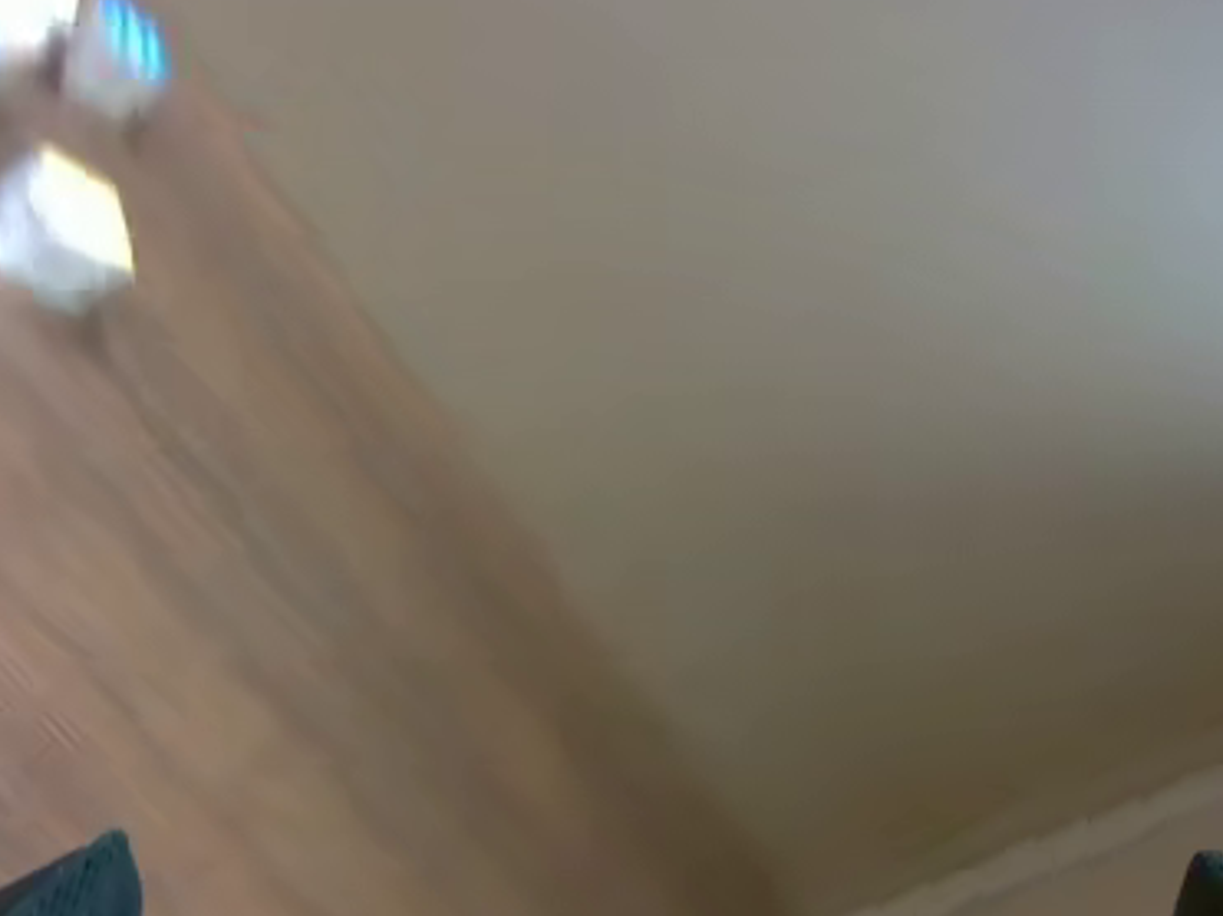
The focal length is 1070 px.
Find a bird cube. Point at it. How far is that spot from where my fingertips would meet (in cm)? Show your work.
Where the fingertips would meet: pixel (653, 902), depth ≈ 9.5 cm
Bird cube: pixel (54, 212), depth ≈ 33.9 cm
Forward = object depth - fingertip depth = 33.9 - 9.5 = 24.4 cm
Right of the fingertips ≈ -19.2 cm
Down from the fingertips ≈ -13.0 cm
Total distance = √(forward² + right² + down²) = √(24.4² + (-19.2)² + (-13.0)²) = 33.7 cm
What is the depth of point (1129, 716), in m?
0.713
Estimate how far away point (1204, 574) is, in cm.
66.7
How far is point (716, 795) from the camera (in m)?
0.741
